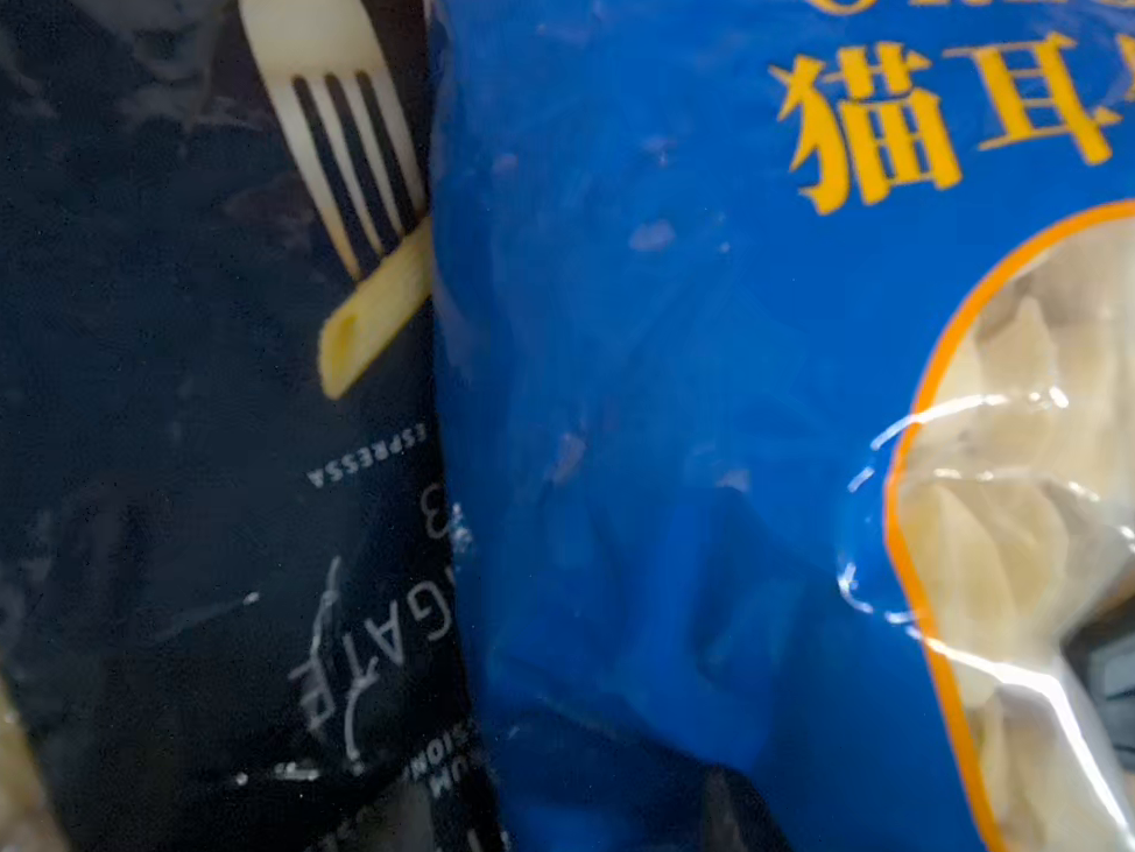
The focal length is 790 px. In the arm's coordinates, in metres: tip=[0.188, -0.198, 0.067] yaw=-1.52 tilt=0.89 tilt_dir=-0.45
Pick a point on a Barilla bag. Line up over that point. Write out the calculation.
Barilla bag: pixel (945, 272)
Where the gripper would land: (564, 842)
Offset right in the picture ≈ 0.023 m
Offset up in the picture ≈ 0.058 m
Picture right, in the arm's axes = (cos(yaw), sin(yaw)) = (cos(-1.52), sin(-1.52)) = (0.051, -0.999)
Picture up, in the arm's axes = (-sin(yaw), cos(yaw)) = (0.999, 0.051)
Move = offset right · picture right + offset up · picture up = 0.023 · (0.051, -0.999) + 0.058 · (0.999, 0.051) = (0.059, -0.020) m
Goal = tip + move = (0.188, -0.198) + (0.059, -0.020) = (0.247, -0.218) m
Length of the move = √(0.059² + (-0.020)²) = 0.062 m
Already lined up (within 0.02 m)? 0.062 ≥ 0.02, so no
